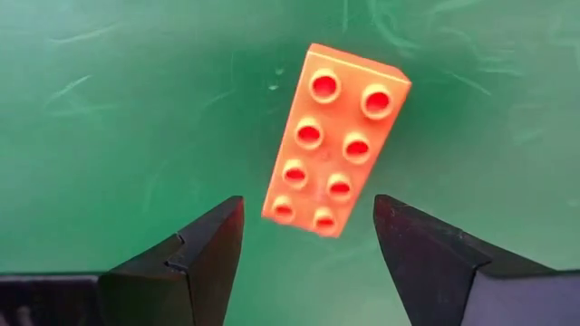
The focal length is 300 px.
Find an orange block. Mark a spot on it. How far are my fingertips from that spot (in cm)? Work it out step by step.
Where the fingertips would meet: pixel (316, 213), depth: about 10.9 cm
Orange block: pixel (351, 90), depth: about 9.2 cm
Ahead = object depth - fingertip depth = 9.2 - 10.9 = -1.7 cm
Right of the fingertips: about 0.9 cm
Down from the fingertips: about -4.1 cm
Total distance = sqrt(ahead^2 + right^2 + down^2) = sqrt((-1.7)^2 + 0.9^2 + (-4.1)^2) = 4.5 cm
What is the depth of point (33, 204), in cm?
16.4
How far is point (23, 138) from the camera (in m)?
0.14
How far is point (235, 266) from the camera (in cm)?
9.4
